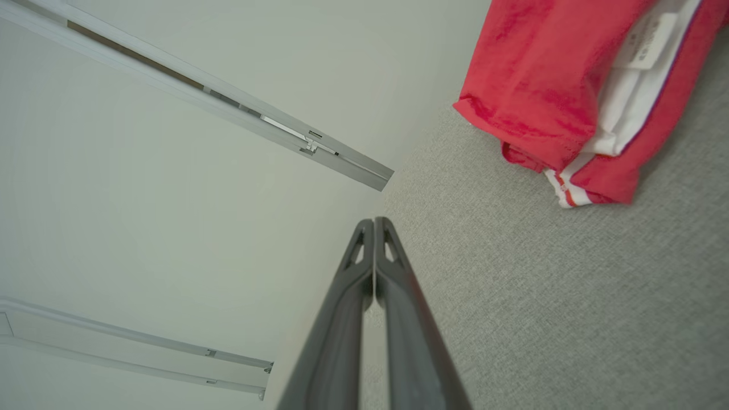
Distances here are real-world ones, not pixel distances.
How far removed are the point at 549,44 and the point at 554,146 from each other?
6.6cm

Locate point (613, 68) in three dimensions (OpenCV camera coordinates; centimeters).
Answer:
(13.1, -7.2, 14.3)

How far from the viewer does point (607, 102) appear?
147 millimetres

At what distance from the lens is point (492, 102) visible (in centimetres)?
21.8

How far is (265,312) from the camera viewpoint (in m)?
1.07

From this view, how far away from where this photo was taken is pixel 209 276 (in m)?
0.96

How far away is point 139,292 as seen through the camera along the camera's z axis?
0.98 meters

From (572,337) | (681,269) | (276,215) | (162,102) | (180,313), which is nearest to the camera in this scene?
(681,269)

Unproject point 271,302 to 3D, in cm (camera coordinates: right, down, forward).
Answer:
(-34.7, 36.2, 104.2)

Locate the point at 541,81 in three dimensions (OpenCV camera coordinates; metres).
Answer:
(0.109, -0.076, 0.170)

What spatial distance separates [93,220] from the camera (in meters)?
0.81

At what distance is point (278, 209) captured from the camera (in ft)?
2.74

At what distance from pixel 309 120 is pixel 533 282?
64.0 centimetres

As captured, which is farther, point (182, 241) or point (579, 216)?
point (182, 241)

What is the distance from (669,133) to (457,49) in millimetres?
603

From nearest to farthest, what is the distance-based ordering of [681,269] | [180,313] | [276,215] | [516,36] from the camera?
[681,269] → [516,36] → [276,215] → [180,313]

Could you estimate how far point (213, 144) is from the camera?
0.72 metres

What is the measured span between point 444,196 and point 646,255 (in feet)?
0.56

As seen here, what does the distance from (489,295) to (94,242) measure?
114.8cm

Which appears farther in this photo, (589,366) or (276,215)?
(276,215)

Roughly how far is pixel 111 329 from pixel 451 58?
1504 millimetres

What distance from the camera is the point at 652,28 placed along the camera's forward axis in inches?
5.01

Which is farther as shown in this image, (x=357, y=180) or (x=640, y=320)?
(x=357, y=180)
